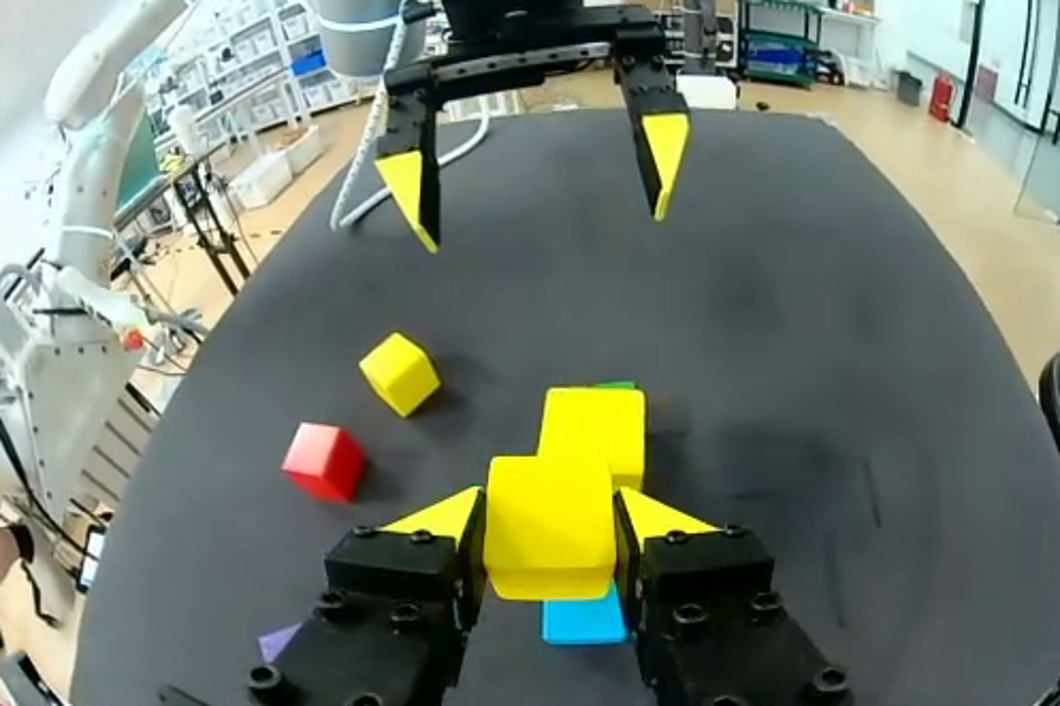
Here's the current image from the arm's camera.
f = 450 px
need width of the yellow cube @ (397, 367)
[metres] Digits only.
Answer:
0.042
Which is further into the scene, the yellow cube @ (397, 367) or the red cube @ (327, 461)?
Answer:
yellow cube
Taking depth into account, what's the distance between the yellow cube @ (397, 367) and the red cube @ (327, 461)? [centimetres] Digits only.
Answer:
6.5
